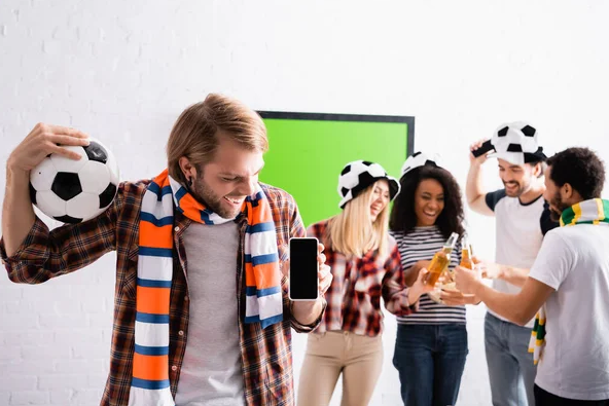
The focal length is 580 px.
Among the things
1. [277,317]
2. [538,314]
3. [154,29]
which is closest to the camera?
[277,317]

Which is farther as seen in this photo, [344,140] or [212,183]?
[344,140]

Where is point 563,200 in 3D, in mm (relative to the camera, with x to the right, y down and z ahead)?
(922, -7, 2066)

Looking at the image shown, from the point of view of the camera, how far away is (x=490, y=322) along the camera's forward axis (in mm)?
2777

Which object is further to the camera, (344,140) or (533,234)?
(344,140)

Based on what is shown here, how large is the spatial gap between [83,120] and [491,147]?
2.17 meters

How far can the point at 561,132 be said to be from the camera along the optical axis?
3.74 m

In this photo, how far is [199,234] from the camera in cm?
147

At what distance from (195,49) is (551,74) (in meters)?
2.25

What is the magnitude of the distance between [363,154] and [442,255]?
1.18m

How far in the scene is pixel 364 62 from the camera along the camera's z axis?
11.4ft

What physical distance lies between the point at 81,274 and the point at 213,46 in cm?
145

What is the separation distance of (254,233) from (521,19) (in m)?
2.92

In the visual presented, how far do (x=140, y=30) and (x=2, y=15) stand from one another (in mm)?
698

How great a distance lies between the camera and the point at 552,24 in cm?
371

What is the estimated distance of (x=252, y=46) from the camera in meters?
3.29

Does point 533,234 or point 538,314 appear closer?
point 538,314

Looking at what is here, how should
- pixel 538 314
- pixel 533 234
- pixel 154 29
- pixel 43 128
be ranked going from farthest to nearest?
pixel 154 29 → pixel 533 234 → pixel 538 314 → pixel 43 128

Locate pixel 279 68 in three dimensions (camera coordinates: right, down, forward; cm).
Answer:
(-14, -77, 333)

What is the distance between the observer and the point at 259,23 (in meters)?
3.30

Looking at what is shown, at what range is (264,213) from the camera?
1543 mm

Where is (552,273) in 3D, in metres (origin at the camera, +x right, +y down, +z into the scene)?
(0.83, 0.24, 1.95)

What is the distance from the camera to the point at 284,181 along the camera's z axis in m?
3.37
